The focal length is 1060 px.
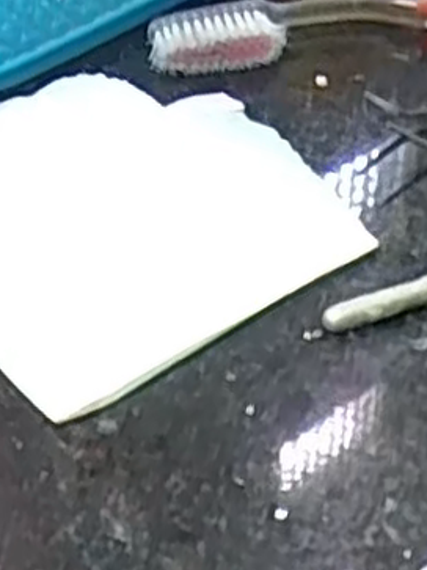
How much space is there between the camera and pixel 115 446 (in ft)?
0.686

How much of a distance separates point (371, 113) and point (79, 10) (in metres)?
0.087

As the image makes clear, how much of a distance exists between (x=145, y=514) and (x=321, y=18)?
0.169 m

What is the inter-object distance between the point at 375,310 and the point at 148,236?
94mm

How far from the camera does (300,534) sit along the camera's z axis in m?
0.196

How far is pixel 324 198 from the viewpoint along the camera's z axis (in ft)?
0.860

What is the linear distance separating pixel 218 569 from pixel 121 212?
13.6 centimetres

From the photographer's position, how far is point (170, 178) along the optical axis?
0.297 m

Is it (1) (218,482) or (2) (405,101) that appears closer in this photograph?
(1) (218,482)

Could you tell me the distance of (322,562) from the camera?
193 mm

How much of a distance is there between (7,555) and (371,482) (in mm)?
68

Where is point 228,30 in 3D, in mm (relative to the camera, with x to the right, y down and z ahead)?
(4, -71, 295)

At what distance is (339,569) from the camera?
19.2 centimetres

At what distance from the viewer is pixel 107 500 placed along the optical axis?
0.200 m

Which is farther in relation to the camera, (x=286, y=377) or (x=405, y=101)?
(x=405, y=101)

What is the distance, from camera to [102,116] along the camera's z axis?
11.55 inches

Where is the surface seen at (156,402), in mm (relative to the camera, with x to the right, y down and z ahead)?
(-12, 24, 217)

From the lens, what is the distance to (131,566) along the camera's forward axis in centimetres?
19.1

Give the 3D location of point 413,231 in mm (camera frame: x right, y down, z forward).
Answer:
(46, -13, 253)

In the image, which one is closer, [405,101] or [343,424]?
[343,424]
